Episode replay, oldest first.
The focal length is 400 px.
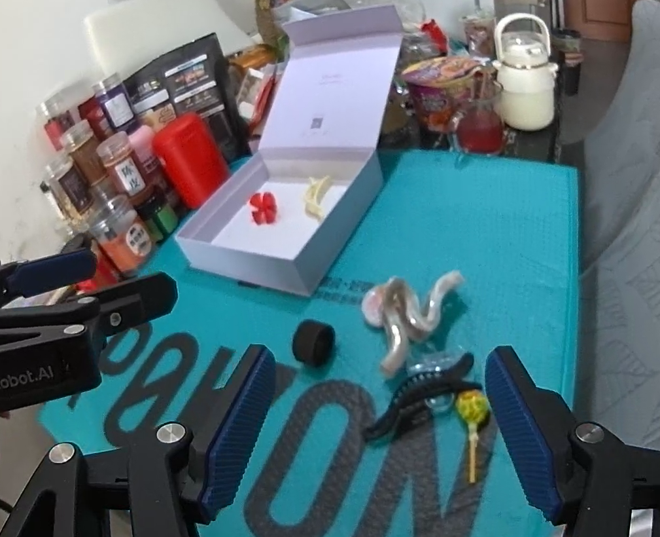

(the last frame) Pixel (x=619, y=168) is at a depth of 0.620 meters.
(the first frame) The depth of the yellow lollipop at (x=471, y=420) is 0.297 meters.
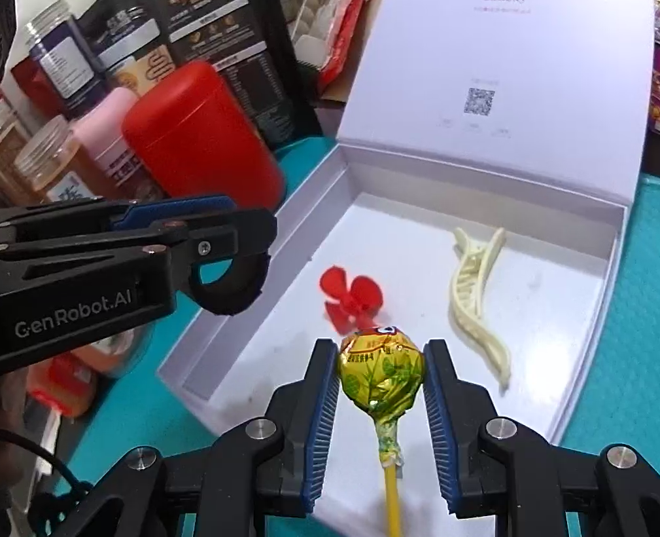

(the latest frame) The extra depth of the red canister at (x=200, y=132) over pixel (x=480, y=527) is 0.129 meters.
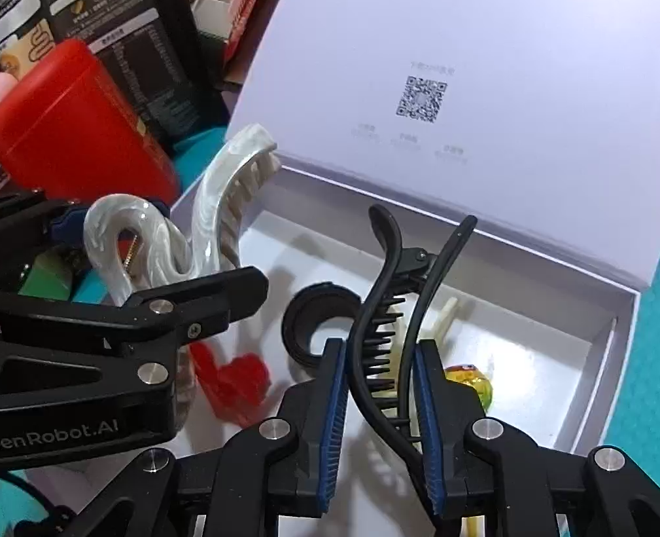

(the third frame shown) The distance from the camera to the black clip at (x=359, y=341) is 0.112 meters.
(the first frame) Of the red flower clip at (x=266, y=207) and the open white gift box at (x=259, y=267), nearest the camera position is the open white gift box.
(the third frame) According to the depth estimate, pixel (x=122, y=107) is 0.238 meters from the camera.
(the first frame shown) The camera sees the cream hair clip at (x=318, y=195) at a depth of 0.592 meters.
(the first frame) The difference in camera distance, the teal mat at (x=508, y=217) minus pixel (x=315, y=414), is 0.094 meters.
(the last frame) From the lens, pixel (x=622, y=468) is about 0.056 meters away.
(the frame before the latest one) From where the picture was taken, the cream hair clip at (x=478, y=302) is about 0.237 meters away.
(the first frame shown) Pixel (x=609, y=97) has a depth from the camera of 1.944 meters.
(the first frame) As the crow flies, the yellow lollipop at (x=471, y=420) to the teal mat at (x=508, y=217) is 0.264 meters.
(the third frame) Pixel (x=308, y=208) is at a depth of 0.218 meters.
